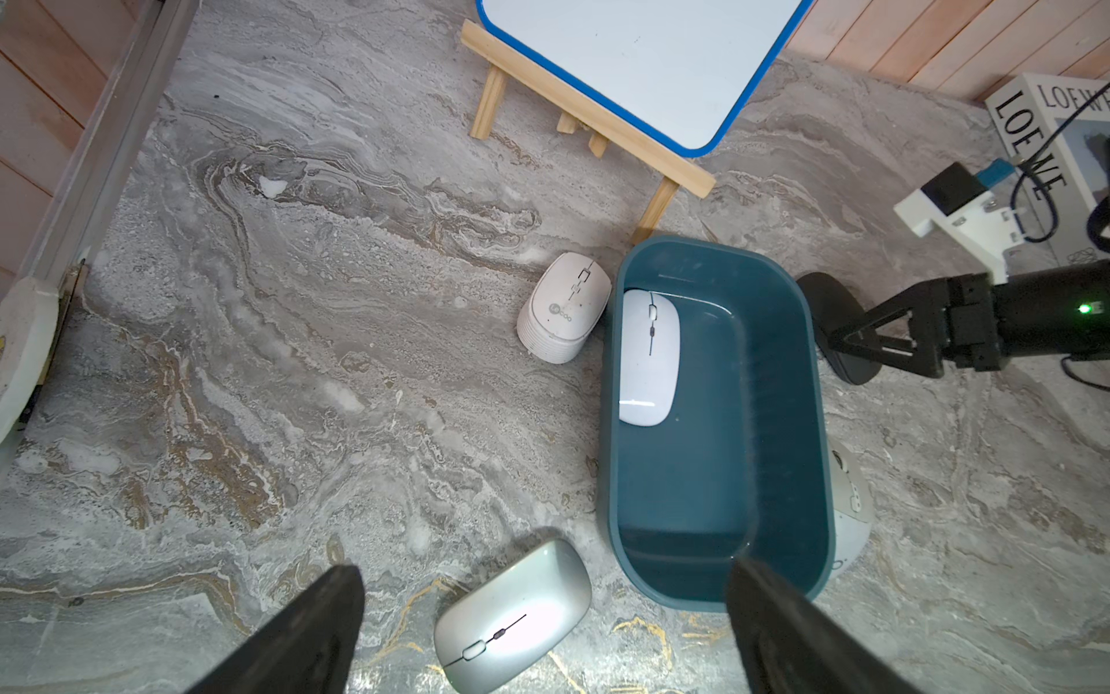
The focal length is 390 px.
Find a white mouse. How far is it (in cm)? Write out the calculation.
Position in the image: (649, 324)
Edges: (646, 426), (653, 292)
Span in the image = √((653 − 646)² + (426 − 292)²) = 134 px
True span ≈ 10.2 cm
Depth = focal length × true span ÷ span in the image = 390 × 10.2 ÷ 134 = 29.7 cm
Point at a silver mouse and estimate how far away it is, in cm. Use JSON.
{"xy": [499, 630], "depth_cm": 25.4}
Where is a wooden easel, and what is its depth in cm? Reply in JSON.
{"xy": [583, 111], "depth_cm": 29.2}
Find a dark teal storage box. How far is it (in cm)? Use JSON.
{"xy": [711, 483], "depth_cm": 31.9}
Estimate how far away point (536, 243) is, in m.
0.35
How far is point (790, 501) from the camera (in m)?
0.29
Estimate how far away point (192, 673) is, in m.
0.23
